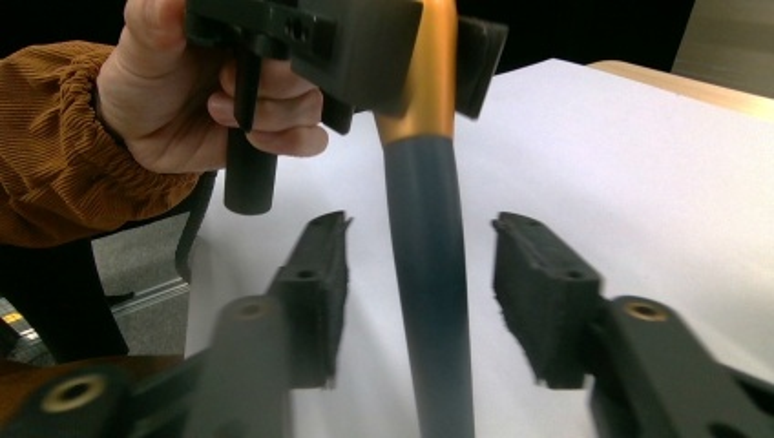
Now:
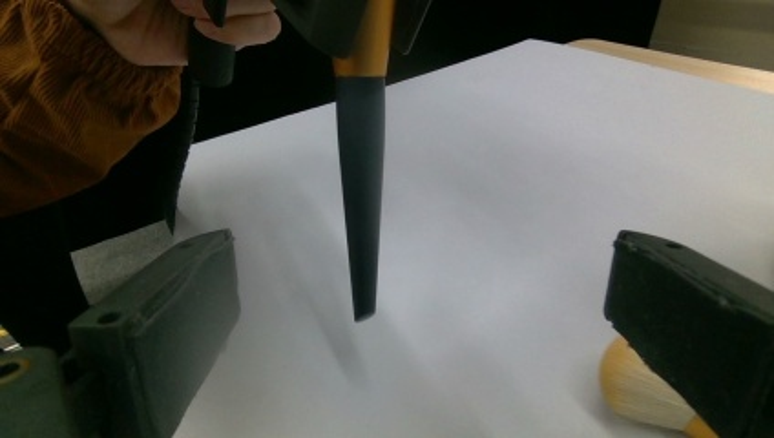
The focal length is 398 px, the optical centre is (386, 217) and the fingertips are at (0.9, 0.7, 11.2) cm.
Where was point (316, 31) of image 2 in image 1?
[349, 88]
